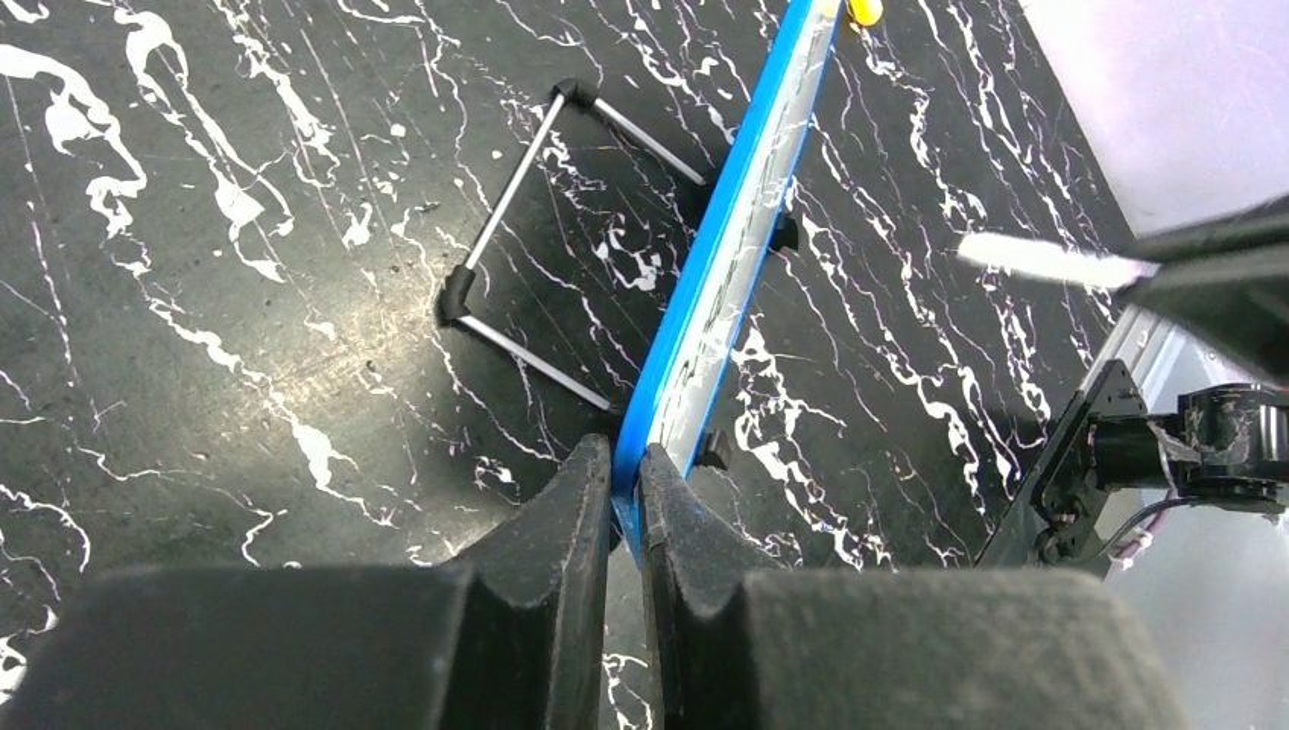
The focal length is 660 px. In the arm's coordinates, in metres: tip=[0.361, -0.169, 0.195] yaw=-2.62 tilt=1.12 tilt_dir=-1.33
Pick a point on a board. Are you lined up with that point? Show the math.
Board: at (674, 396)
Where the gripper would land if it went straight down: (433, 467)
Error right in the picture ≈ 0.009 m
Error up in the picture ≈ 0.012 m
Picture right, in the arm's axes = (cos(yaw), sin(yaw)) = (cos(-2.62), sin(-2.62)) = (-0.867, -0.498)
Picture up, in the arm's axes = (-sin(yaw), cos(yaw)) = (0.498, -0.867)
Move = error right × picture right + error up × picture up = 0.009 × (-0.867, -0.498) + 0.012 × (0.498, -0.867) = (-0.002, -0.015) m
New position = tip + move = (0.361, -0.169) + (-0.002, -0.015) = (0.359, -0.184) m
Distance to move = √((-0.002)² + (-0.015)²) = 0.015 m
Lined up (within 0.02 m)? 0.015 < 0.02, so yes
